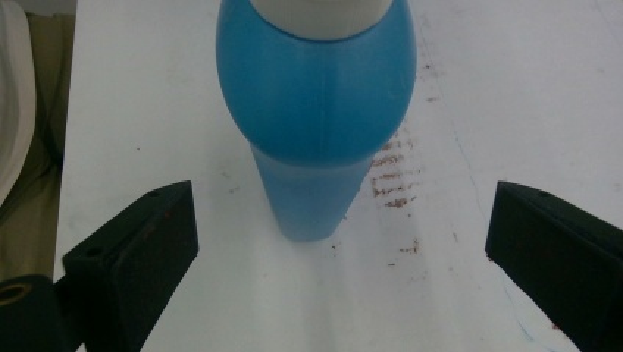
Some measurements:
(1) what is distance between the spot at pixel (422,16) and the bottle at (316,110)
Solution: about 27.2cm
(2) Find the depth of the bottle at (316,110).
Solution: about 7.0cm
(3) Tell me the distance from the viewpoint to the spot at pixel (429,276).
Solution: about 21.8cm
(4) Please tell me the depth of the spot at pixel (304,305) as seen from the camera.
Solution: about 20.9cm
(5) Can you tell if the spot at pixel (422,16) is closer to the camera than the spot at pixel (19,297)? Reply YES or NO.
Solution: NO
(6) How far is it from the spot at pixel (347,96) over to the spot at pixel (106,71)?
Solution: about 26.7cm
